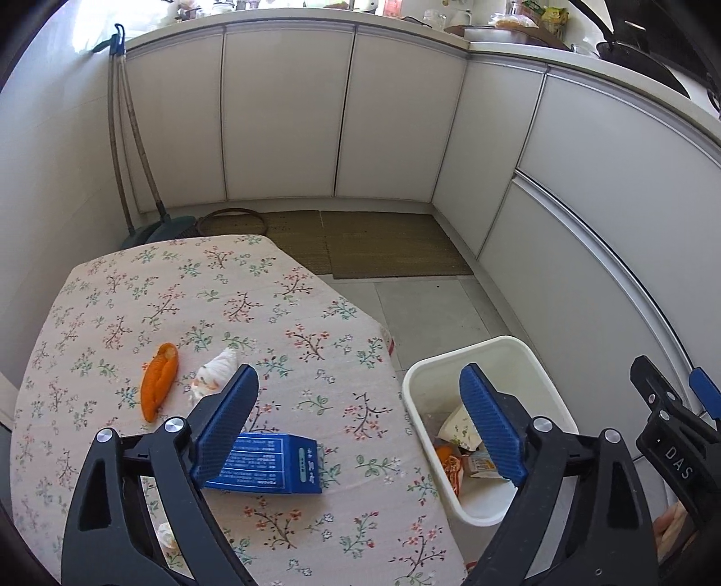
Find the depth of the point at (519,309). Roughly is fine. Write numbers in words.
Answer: twenty-six inches
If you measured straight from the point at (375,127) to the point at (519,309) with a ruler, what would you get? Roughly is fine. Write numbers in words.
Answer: twenty-nine inches
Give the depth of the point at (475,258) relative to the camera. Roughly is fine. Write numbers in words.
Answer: thirty-three inches
